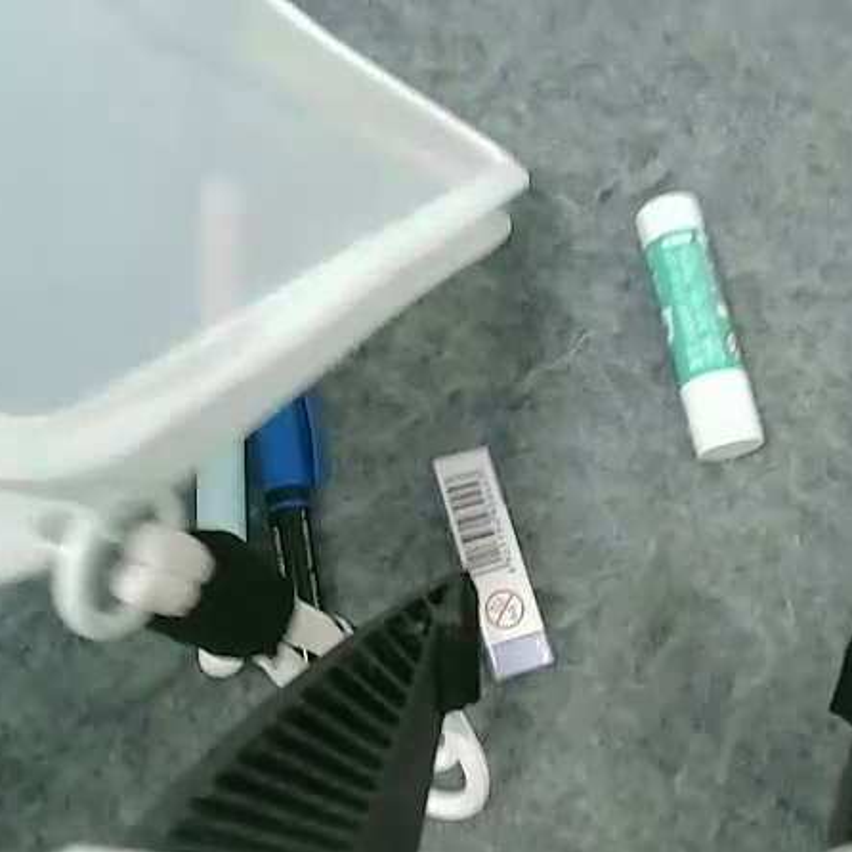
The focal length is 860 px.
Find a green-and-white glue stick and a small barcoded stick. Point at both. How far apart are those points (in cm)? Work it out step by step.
Green-and-white glue stick: pixel (700, 325), depth: about 25.4 cm
Small barcoded stick: pixel (489, 562), depth: about 22.5 cm
Offset across the image: about 8.9 cm
Depth offset = 25.4 - 22.5 = 2.9 cm
Straight-line distance = sqrt(offset across the image^2 + depth offset^2) = sqrt(8.9^2 + 2.9^2) = 9.4 cm
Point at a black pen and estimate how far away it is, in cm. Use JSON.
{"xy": [279, 480], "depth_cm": 22.9}
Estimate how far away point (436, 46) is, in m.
0.30
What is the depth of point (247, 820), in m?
0.08
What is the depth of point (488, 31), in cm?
30.2
